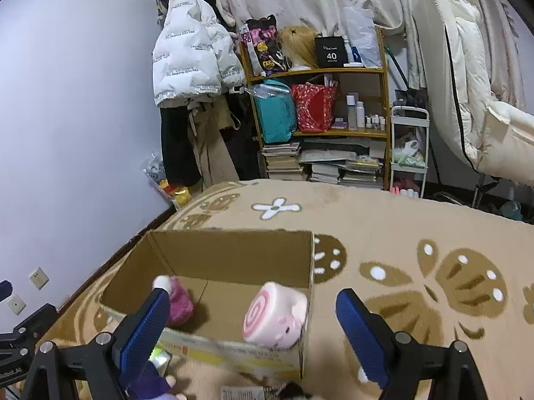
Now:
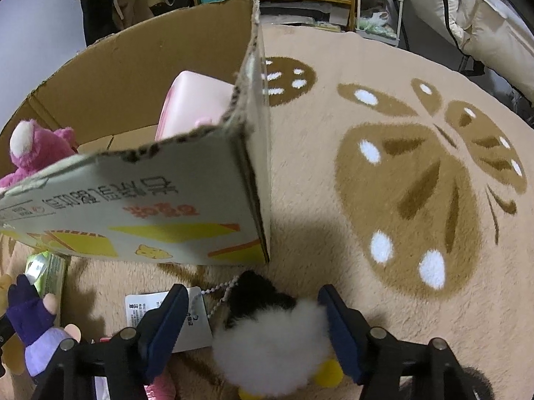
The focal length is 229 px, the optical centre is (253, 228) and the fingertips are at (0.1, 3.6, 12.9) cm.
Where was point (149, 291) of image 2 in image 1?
[233, 385]
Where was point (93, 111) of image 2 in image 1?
[198, 263]
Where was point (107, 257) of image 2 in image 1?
[205, 363]
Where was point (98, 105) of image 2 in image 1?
[204, 261]
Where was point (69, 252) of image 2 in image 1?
[177, 354]
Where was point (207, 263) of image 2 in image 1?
[269, 376]
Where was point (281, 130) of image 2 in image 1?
[319, 302]
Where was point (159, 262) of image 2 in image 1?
[241, 371]
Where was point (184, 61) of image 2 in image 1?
[267, 258]
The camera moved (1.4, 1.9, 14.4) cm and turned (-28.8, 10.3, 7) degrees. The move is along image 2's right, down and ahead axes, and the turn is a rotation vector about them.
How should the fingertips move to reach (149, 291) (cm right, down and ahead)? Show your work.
Match in image 1: (233, 385)
Lens distortion: too large to triangulate
Estimated depth ≈ 14.1 cm
Right of the camera ≈ -7.1 cm
Down from the camera ≈ 4.3 cm
From the fingertips = (right, down, depth) - fingertips = (-7.1, 4.3, 14.1) - (0.1, 3.6, 12.9) = (-7.2, 0.7, 1.2) cm
Would closing now pinch that exact spot? no
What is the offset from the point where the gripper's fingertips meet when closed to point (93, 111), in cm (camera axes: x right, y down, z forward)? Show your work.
Match in image 1: (198, 263)
Lens distortion: too large to triangulate
Estimated depth ≈ 16.8 cm
Right of the camera ≈ -16.4 cm
Down from the camera ≈ -12.0 cm
From the fingertips = (right, down, depth) - fingertips = (-16.4, -12.0, 16.8) - (0.1, 3.6, 12.9) = (-16.5, -15.6, 3.9) cm
Would closing now pinch that exact spot? no
